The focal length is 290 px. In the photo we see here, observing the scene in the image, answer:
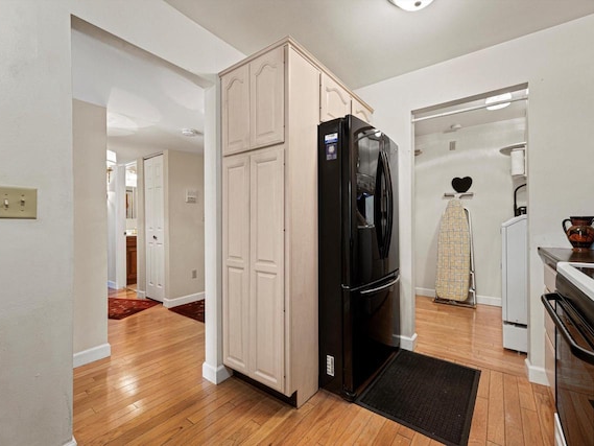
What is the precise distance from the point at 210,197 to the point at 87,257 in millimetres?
1342

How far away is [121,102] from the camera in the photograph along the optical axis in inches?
112

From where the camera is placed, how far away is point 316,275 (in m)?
1.99

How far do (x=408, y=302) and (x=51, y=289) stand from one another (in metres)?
2.61

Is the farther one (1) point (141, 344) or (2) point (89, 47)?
(1) point (141, 344)

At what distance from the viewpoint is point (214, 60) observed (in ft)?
7.01

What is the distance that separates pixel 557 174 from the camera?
6.50ft

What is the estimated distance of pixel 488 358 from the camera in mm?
2403

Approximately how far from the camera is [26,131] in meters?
1.31

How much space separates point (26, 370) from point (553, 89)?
352 centimetres

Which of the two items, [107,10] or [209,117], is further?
[209,117]

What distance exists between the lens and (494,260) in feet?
12.9

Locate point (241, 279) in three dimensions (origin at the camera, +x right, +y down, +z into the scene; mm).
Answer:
(-383, 393, 1990)

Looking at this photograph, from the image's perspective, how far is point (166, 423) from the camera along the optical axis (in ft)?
5.57

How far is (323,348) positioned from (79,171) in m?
2.49

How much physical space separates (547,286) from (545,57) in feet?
5.36

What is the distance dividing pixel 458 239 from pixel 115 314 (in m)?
4.82

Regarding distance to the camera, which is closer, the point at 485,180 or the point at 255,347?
the point at 255,347

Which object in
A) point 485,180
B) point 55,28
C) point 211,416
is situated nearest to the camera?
point 55,28

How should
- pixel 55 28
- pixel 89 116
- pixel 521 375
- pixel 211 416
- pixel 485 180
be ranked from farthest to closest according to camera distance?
1. pixel 485 180
2. pixel 89 116
3. pixel 521 375
4. pixel 211 416
5. pixel 55 28

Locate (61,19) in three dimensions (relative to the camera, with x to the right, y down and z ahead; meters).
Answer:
(-1.14, -0.98, 1.40)

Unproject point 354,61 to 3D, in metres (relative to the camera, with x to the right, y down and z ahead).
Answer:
(0.50, -1.41, 2.48)

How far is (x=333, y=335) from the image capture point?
1.92m
